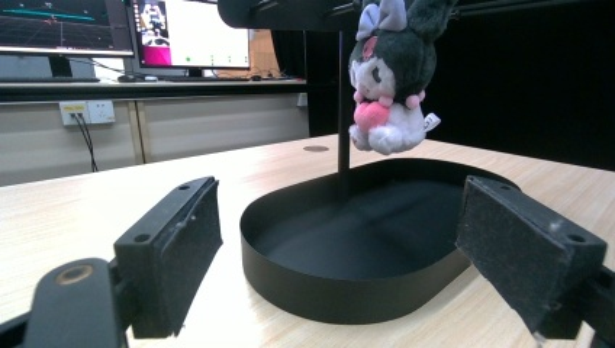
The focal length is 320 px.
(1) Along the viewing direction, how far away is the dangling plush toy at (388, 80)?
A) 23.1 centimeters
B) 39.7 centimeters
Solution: A
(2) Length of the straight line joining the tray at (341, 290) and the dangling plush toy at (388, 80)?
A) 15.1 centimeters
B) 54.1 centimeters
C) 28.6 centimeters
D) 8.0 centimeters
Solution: A
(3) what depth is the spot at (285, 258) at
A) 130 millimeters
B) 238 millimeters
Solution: B
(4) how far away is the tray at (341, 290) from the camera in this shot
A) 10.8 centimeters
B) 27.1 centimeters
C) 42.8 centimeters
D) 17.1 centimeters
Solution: D
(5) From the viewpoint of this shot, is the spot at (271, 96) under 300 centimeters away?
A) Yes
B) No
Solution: A
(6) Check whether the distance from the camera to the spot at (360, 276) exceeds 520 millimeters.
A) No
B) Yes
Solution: A
